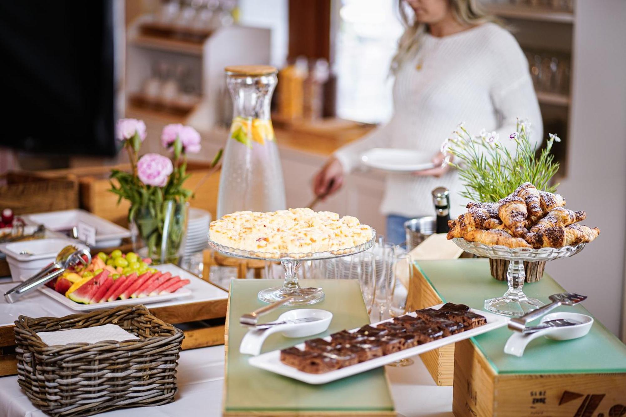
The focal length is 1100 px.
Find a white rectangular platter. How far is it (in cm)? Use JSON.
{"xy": [372, 363], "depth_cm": 167.2}
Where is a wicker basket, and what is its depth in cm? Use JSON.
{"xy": [98, 363], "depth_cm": 189.5}
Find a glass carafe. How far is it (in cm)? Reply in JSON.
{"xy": [251, 145], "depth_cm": 252.8}
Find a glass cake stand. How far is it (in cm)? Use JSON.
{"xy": [292, 271], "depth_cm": 202.6}
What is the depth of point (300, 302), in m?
1.939
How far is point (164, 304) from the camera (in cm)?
222.3
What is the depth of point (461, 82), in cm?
302.7
